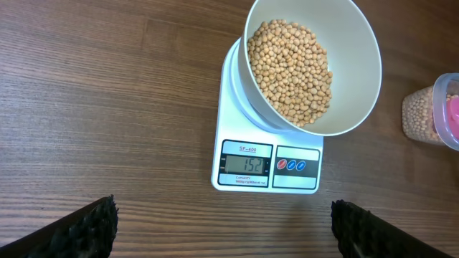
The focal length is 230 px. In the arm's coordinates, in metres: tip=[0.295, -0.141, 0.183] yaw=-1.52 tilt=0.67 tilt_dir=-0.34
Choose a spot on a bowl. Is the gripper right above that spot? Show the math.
Bowl: pixel (358, 64)
Where the gripper would land: (182, 180)
Error right in the picture: about 0.195 m
Error up in the picture: about 0.141 m
Picture right, in the arm's axes = (cos(yaw), sin(yaw)) = (cos(-1.52), sin(-1.52)) = (0.051, -0.999)
Picture up, in the arm's axes = (-sin(yaw), cos(yaw)) = (0.999, 0.051)
Move = error right * picture right + error up * picture up = 0.195 * (0.051, -0.999) + 0.141 * (0.999, 0.051) = (0.151, -0.188) m
Goal = tip + move = (0.295, -0.141) + (0.151, -0.188) = (0.446, -0.329) m
Length of the move = sqrt(0.151^2 + (-0.188)^2) = 0.241 m
Lined up (within 0.02 m)? 0.241 >= 0.02, so no
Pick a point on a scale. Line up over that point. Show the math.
Scale: pixel (267, 143)
Where the gripper would land: (182, 180)
Error right in the picture: about 0.102 m
Error up in the picture: about 0.047 m
Picture right, in the arm's axes = (cos(yaw), sin(yaw)) = (cos(-1.52), sin(-1.52)) = (0.051, -0.999)
Picture up, in the arm's axes = (-sin(yaw), cos(yaw)) = (0.999, 0.051)
Move = error right * picture right + error up * picture up = 0.102 * (0.051, -0.999) + 0.047 * (0.999, 0.051) = (0.052, -0.100) m
Goal = tip + move = (0.295, -0.141) + (0.052, -0.100) = (0.347, -0.241) m
Length of the move = sqrt(0.052^2 + (-0.100)^2) = 0.113 m
Lined up to begin with (within 0.02 m)? 0.113 >= 0.02, so no
